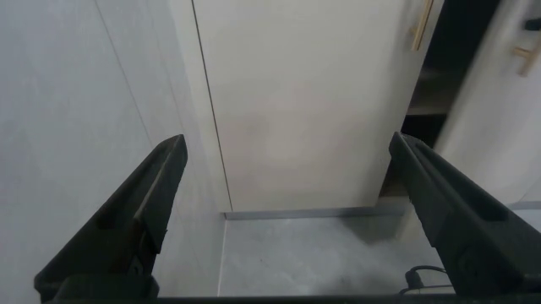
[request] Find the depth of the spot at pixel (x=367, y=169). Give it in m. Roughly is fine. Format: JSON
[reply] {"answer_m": 0.71}
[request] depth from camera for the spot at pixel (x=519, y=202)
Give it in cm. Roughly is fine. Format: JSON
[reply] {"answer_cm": 68}
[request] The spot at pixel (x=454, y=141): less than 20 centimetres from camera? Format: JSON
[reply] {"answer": false}
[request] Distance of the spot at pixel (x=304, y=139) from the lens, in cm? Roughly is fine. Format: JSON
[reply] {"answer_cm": 63}
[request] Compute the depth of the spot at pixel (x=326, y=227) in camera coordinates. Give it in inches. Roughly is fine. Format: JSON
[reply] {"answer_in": 33}
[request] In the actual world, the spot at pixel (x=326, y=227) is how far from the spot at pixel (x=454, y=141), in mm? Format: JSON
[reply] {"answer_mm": 439}
